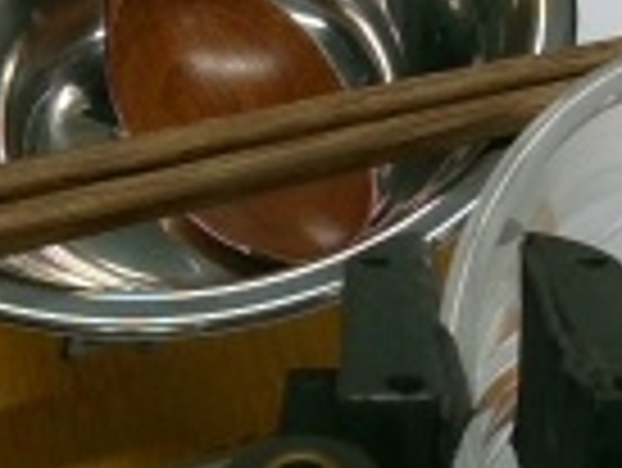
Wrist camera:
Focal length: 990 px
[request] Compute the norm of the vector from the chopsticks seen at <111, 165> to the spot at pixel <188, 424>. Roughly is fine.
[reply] 0.06 meters.
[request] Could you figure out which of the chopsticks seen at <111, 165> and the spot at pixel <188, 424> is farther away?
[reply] The spot at pixel <188, 424>.
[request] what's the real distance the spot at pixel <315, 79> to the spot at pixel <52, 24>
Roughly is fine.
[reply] 0.06 meters.
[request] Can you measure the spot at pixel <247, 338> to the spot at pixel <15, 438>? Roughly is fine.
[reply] 0.04 meters.
